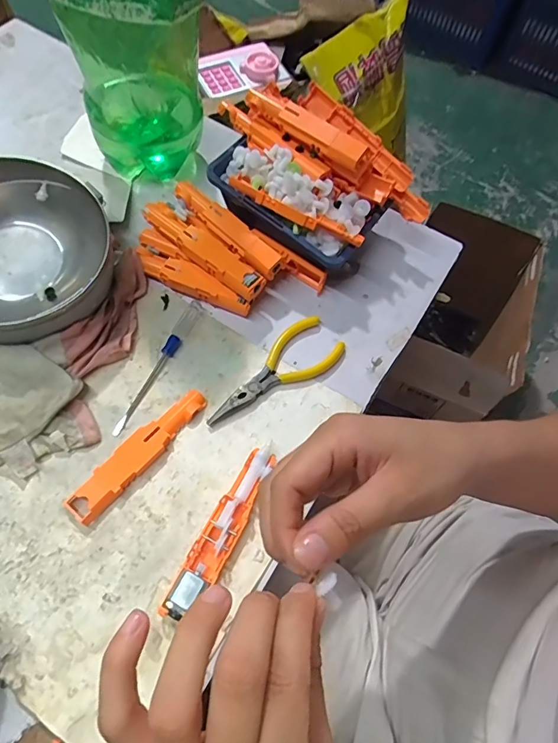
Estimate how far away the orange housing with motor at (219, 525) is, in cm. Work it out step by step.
Edges: (266, 447), (175, 620)
Real size across the line of sight ~ 13.2 cm
Apparent size = sqrt((266 - 175)**2 + (620 - 447)**2) = 195 px
Focal length ~ 470 px
Depth = focal length * real size / apparent size = 470 * 13.2 / 195 = 31.8 cm
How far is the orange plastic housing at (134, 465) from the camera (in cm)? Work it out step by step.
Edges: (73, 518), (200, 392)
Real size across the line of sight ~ 12.9 cm
Apparent size = sqrt((200 - 73)**2 + (518 - 392)**2) = 179 px
Depth = focal length * real size / apparent size = 470 * 12.9 / 179 = 33.9 cm
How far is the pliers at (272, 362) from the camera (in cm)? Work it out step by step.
Edges: (207, 425), (344, 343)
Real size across the line of sight ~ 12.9 cm
Apparent size = sqrt((344 - 207)**2 + (425 - 343)**2) = 160 px
Depth = focal length * real size / apparent size = 470 * 12.9 / 160 = 37.9 cm
